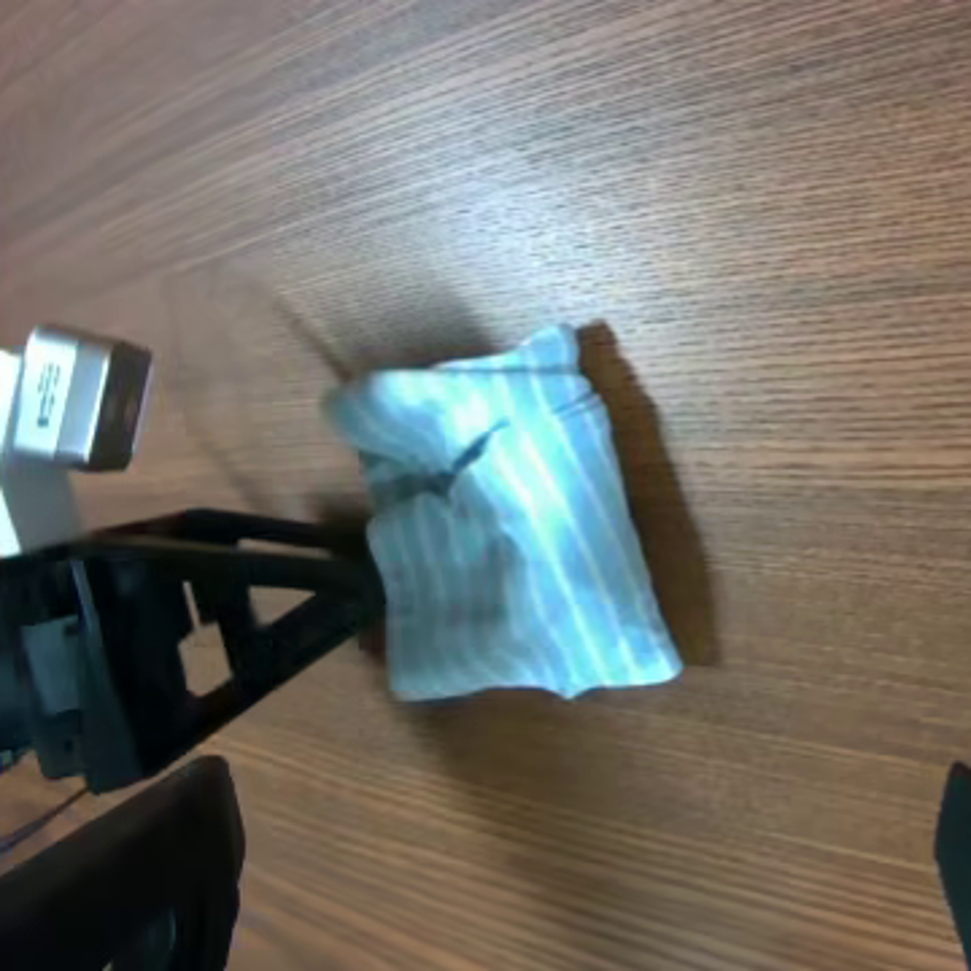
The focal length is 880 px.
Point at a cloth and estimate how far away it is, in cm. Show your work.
Location: (500, 535)
Opposite edges: (457, 361), (538, 686)
Size in pixels = sqrt((538 - 457)^2 + (686 - 361)^2) = 335 px
Real size: about 11.2 cm
Depth = focal length * real size / size in pixels = 880 * 11.2 / 335 = 29.4 cm
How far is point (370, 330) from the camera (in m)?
0.334
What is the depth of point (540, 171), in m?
0.278
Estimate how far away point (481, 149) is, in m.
0.288
